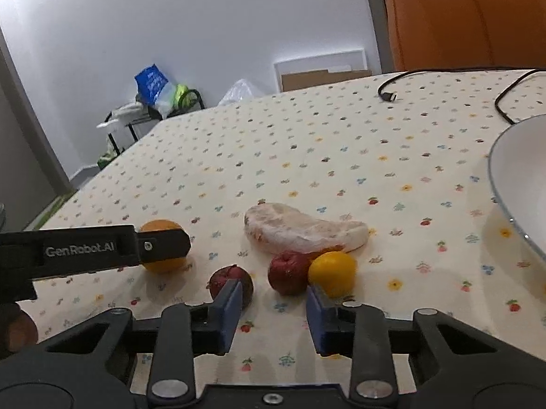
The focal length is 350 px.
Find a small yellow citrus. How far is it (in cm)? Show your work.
Location: (332, 273)
Edge pixels: (308, 275), (355, 275)
Size in the image = 355 − 308 = 47 px
Physical size ≈ 2.5 cm
Depth = focal length × physical size / size in the image = 350 × 2.5 / 47 = 18.6 cm
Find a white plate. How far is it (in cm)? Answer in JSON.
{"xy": [539, 177], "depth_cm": 18.8}
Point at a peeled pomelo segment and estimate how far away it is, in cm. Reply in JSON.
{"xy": [303, 229], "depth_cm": 21.2}
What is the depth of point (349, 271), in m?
0.179
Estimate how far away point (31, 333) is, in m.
0.140
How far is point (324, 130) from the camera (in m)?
0.359
